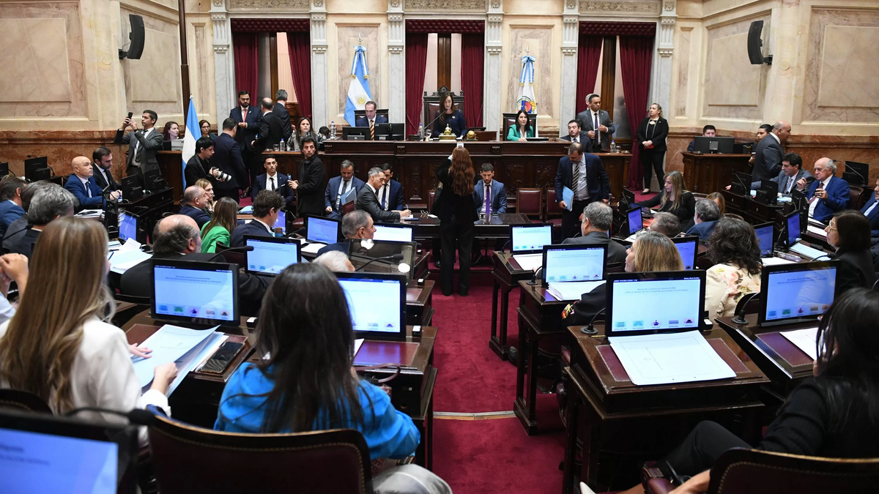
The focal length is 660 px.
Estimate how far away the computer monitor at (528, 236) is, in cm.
548.8
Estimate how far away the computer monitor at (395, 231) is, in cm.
557.0
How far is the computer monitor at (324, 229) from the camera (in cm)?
538.3
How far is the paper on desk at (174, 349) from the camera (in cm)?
273.6
